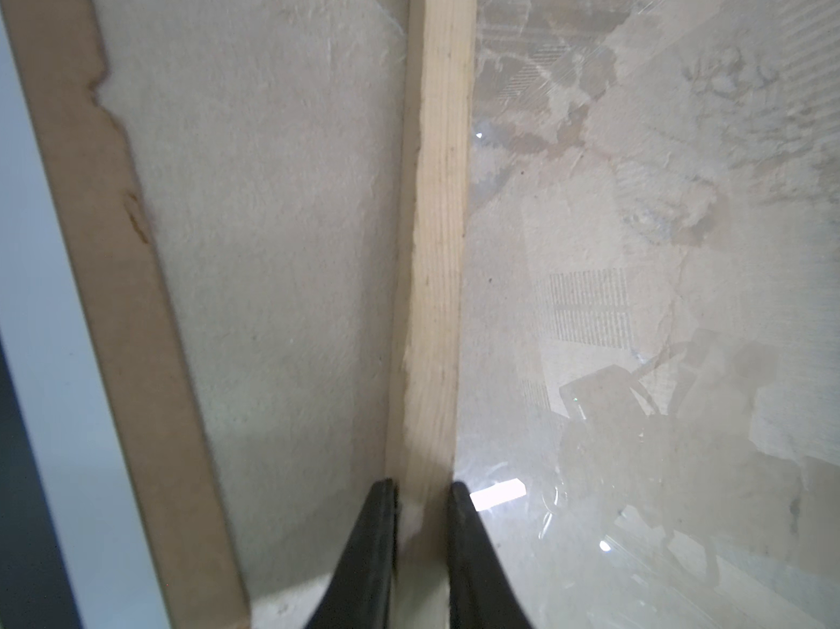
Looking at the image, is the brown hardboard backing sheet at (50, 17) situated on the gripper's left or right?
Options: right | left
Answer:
left
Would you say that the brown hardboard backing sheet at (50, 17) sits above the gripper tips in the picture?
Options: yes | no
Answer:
yes
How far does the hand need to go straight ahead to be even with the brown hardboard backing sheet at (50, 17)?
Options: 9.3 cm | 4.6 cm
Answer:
4.6 cm
